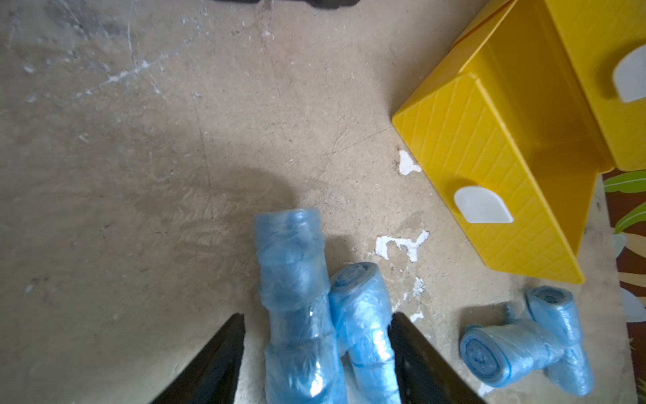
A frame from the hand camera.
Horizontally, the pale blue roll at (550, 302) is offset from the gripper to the right.
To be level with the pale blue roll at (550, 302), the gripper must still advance 10.9 cm.
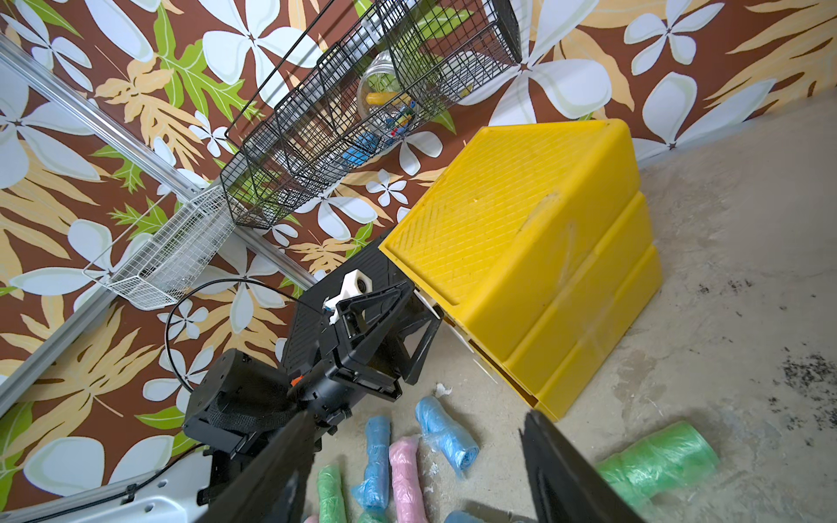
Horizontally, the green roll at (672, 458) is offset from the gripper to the right.
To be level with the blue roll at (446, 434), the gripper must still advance 18.1 cm.
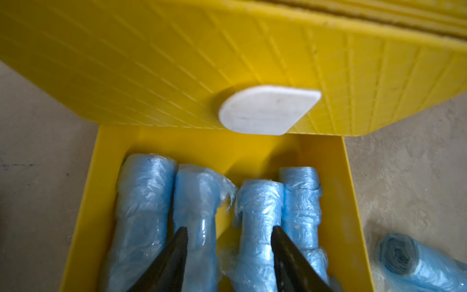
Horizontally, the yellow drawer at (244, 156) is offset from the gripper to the right.
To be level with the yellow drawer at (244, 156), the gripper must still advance 9.1 cm.
